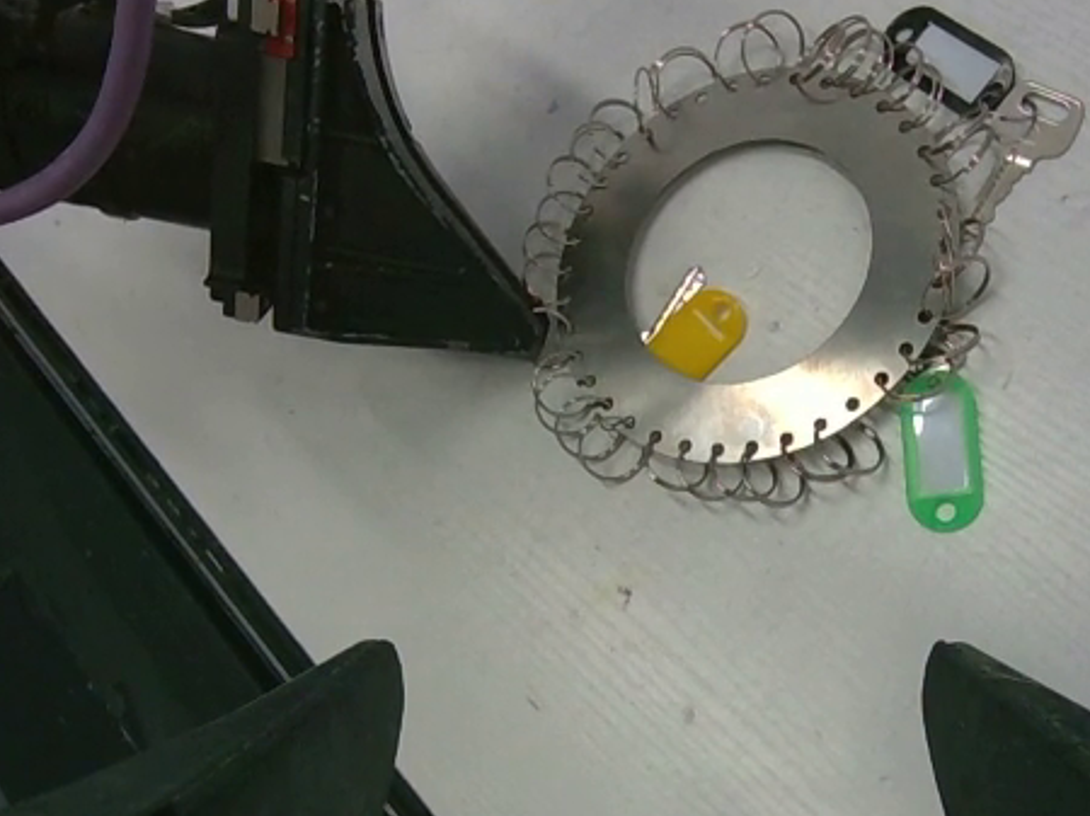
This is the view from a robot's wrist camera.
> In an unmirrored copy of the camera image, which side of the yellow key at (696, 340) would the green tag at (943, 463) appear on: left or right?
right
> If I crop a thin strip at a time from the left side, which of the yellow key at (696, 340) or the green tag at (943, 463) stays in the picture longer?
the green tag
